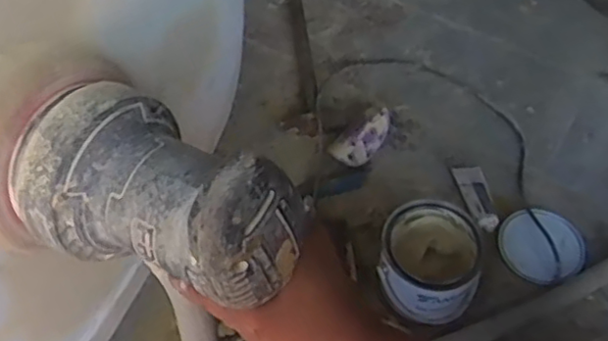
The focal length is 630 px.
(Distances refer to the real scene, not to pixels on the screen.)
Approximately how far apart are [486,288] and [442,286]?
16.3cm

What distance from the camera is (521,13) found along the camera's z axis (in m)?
1.350

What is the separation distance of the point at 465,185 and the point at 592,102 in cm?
33.1

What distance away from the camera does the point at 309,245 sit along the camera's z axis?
39.8cm

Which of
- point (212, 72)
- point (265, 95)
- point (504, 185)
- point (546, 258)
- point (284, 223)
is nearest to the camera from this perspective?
point (284, 223)

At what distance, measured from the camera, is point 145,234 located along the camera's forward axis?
0.354m

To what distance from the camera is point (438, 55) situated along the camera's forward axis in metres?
1.313

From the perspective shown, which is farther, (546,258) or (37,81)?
(546,258)

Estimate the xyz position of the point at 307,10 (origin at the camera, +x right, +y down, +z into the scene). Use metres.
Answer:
(0.008, -0.357, 1.401)

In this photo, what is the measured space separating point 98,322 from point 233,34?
311 millimetres

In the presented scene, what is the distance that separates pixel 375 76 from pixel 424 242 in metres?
0.413

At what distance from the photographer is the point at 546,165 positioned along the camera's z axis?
1.158m

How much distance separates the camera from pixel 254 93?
4.229 ft

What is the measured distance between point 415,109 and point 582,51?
370mm

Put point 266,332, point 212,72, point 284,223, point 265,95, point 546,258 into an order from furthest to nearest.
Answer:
point 265,95, point 546,258, point 212,72, point 266,332, point 284,223

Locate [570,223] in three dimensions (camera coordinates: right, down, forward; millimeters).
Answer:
(449, 90, 1060)

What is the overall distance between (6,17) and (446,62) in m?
1.070

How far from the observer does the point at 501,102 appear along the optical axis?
1.232 m

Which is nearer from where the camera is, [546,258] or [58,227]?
[58,227]

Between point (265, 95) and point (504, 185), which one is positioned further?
point (265, 95)

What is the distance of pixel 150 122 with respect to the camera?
15.33 inches

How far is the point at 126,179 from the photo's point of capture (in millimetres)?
360

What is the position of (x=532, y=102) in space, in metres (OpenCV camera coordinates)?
(0.446, -0.133, 1.229)
